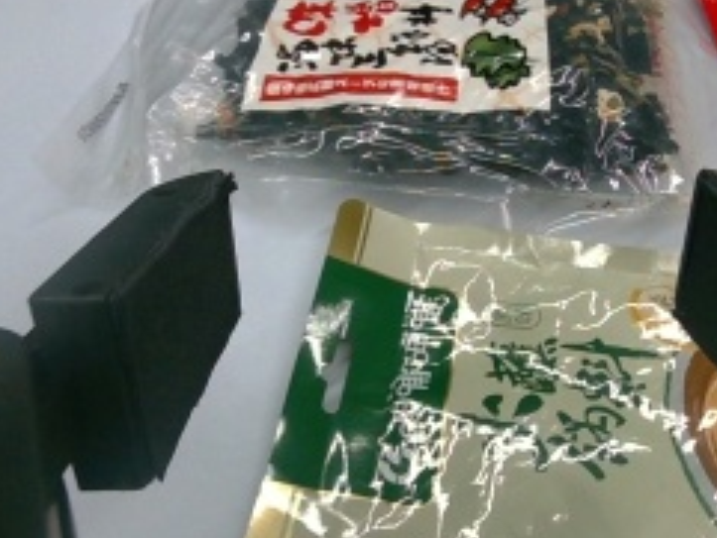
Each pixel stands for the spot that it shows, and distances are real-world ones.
Distance (point <340, 358>, point <251, 105>) = 0.111 m.
camera proximity point <69, 170> vs point <426, 173> = Point <426, 173>.
more distant of point <587, 349> / point <397, 93> = Point <397, 93>.
